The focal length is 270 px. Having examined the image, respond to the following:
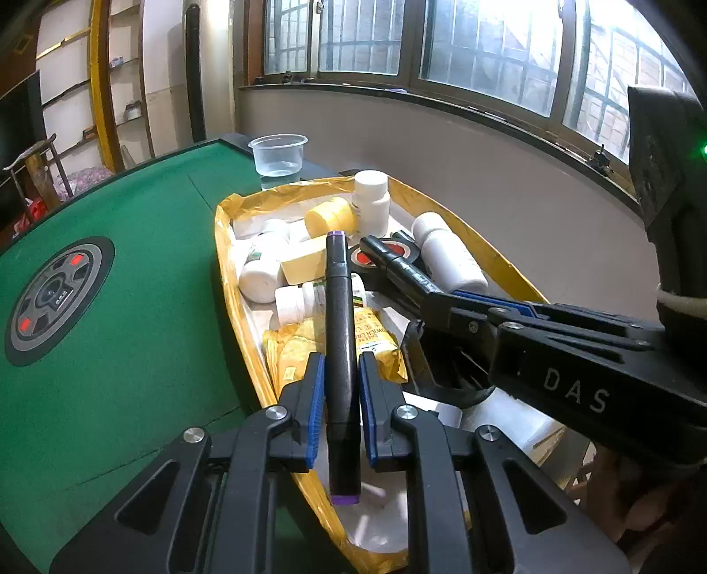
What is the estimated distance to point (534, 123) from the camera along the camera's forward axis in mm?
576

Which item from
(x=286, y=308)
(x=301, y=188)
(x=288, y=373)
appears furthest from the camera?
(x=301, y=188)

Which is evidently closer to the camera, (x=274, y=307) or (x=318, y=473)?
(x=318, y=473)

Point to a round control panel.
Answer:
(57, 300)

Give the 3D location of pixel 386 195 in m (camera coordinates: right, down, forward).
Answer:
(0.040, -0.084, 0.227)

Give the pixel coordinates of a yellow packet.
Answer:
(375,335)

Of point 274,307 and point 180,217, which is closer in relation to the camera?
point 274,307

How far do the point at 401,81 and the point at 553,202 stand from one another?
2.495 feet

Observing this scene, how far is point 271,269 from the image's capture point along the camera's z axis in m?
0.18

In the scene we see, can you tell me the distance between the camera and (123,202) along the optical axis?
1.160 feet

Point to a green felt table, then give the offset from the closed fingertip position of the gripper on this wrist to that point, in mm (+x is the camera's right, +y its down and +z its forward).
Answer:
(132,287), offset (-207, -39, 84)

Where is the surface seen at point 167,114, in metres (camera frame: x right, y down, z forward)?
(-1.282, -1.310, 1.392)

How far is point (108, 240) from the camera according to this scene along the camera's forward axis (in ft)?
0.88

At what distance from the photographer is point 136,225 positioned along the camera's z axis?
0.29 meters

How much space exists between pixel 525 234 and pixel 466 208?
22.9 centimetres

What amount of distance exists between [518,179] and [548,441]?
80.7cm

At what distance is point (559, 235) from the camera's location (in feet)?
2.02

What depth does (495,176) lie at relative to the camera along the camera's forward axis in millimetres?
713

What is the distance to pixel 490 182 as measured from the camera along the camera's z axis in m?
0.74

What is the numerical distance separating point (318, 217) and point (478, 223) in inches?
31.97

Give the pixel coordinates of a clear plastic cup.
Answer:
(278, 154)

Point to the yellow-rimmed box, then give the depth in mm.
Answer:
(223, 247), 187 mm
